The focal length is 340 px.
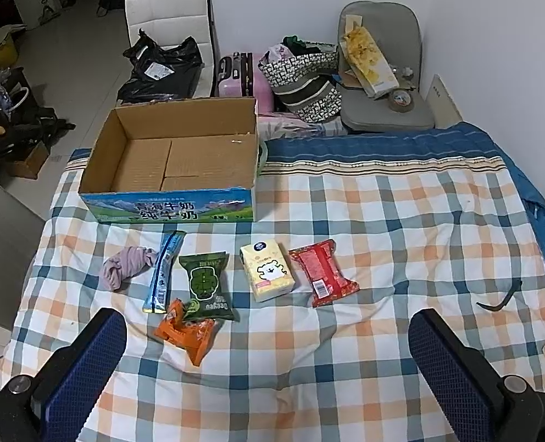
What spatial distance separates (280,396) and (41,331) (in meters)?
0.453

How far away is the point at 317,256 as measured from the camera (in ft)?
1.912

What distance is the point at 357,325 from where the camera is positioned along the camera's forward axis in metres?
0.540

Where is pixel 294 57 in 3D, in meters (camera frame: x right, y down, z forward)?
(0.089, -0.658, 1.250)

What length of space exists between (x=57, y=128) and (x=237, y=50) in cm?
133.3

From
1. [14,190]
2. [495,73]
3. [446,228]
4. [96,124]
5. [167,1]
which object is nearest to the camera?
[446,228]

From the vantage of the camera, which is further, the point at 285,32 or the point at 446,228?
the point at 285,32

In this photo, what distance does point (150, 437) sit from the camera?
42.3 centimetres

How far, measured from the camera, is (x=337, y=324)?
0.536 m

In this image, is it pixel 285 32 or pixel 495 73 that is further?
pixel 285 32

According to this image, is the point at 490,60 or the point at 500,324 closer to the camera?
the point at 500,324

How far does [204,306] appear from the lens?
52.3 cm

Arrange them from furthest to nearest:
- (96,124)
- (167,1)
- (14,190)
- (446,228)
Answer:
(96,124)
(14,190)
(167,1)
(446,228)

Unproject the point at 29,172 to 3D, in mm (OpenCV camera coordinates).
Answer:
(-1497, -291, 1681)

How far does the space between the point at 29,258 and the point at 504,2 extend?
1.712 metres

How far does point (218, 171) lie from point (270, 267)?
0.891ft

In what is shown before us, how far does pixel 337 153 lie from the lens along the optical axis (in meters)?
0.748

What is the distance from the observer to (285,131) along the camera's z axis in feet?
4.557

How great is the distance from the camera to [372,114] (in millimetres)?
1289

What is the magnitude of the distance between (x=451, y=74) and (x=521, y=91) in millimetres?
473

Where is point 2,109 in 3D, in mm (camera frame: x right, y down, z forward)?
(-1779, -727, 1613)

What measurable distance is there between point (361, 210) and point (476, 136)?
40.5cm

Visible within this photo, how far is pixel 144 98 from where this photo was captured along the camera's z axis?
1.307 metres
